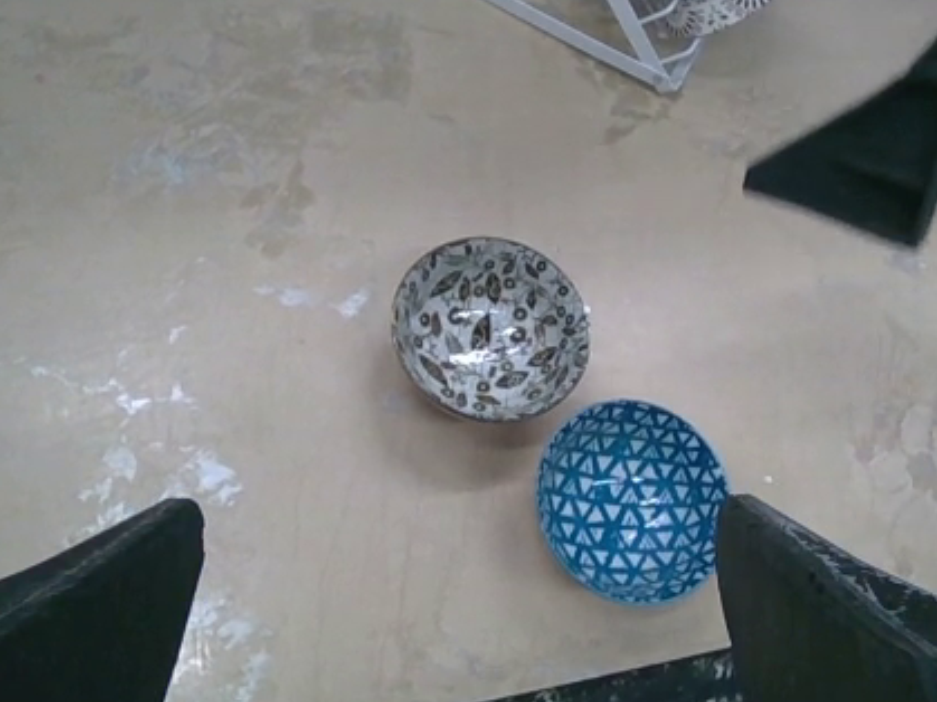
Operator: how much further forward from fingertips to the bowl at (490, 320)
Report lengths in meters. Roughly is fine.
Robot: 0.32 m.
